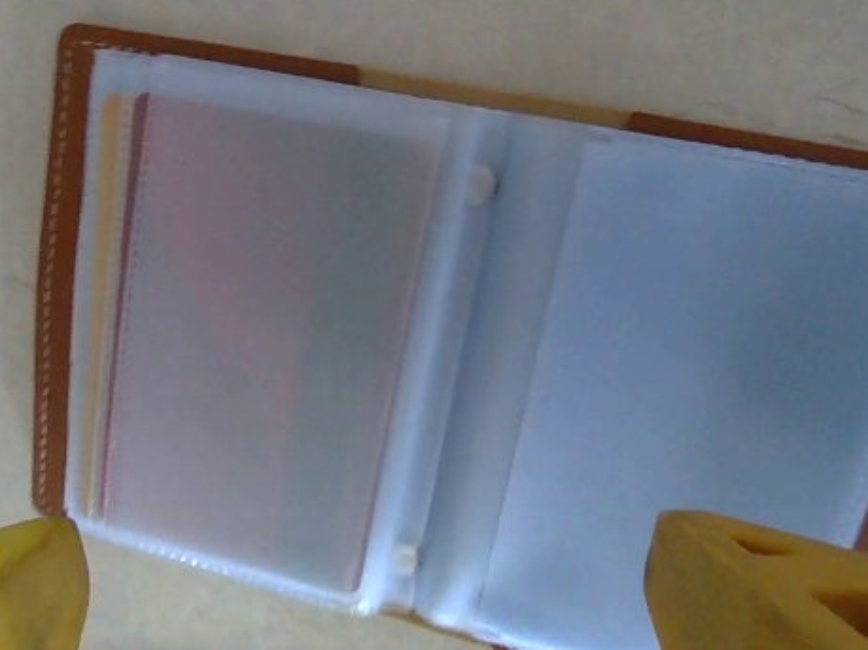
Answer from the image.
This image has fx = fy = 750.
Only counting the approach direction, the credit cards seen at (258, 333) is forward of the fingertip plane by 5.4 cm.
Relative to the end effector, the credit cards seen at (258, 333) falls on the left.
